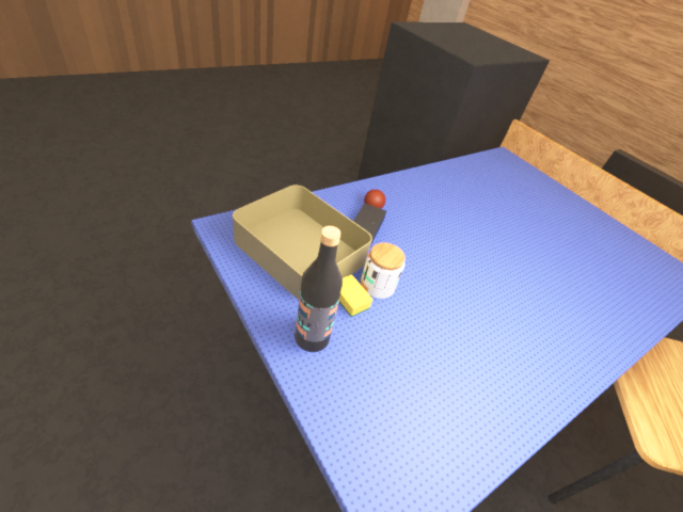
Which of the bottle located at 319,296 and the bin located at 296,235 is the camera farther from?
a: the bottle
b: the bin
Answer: b
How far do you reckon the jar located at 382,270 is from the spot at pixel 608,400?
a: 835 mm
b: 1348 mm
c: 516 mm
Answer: b
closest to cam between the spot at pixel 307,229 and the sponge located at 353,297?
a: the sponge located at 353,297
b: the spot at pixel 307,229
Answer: a
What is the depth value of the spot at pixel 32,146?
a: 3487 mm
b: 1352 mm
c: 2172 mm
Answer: c
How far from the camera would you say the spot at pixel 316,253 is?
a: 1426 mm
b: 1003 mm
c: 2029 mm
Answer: b
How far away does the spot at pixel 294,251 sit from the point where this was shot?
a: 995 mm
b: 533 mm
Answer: a
